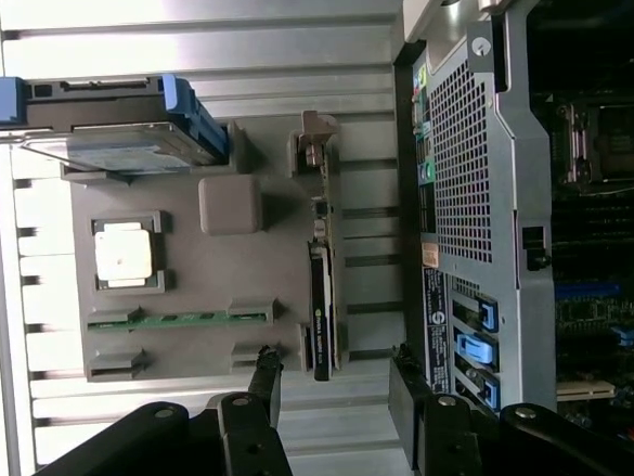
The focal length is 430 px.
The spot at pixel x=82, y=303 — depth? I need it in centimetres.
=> 34.5
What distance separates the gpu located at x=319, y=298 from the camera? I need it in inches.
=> 10.8
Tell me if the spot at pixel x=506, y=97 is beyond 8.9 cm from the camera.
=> yes
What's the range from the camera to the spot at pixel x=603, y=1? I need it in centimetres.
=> 29.7
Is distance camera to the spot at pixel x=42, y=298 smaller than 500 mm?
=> yes
